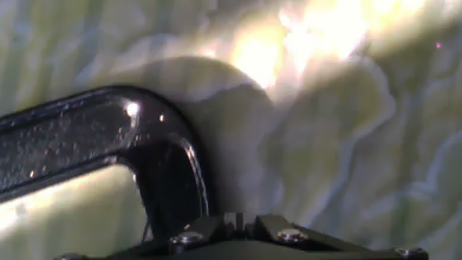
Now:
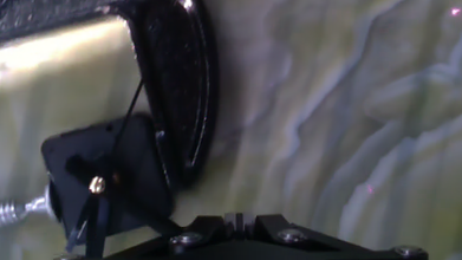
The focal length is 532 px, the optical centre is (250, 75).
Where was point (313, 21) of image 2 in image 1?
[301, 149]
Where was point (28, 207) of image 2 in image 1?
out of view
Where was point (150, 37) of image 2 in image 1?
[153, 179]
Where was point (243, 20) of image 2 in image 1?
[238, 151]
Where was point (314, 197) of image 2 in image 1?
out of view
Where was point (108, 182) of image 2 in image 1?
out of view
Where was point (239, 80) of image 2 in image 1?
[236, 207]
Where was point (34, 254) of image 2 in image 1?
out of view
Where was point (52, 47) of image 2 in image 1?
[64, 188]
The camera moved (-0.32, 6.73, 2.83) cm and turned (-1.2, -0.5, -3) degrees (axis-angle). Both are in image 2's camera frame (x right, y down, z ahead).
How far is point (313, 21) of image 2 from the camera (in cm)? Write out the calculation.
In image 1: (301, 149)
Lens distortion: small
With the camera's turn undone = (301, 149) rotated by (1.2, 0.5, 3) degrees = (302, 140)
Disparity in y = 140 − 21 = 119 px
Pixels from centre = 140 − 75 = 65 px
Depth = (focal length × move down − pixels from centre × move ahead) / disparity = (532 × 6.73 − 65 × 2.83) / 119 = (3580.36 − 183.95) / 119 = 3396.41 / 119 = 28.5 cm
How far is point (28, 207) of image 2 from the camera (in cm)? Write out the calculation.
In image 1: out of view, so can't triangulate
Depth ≈ 26.2 cm
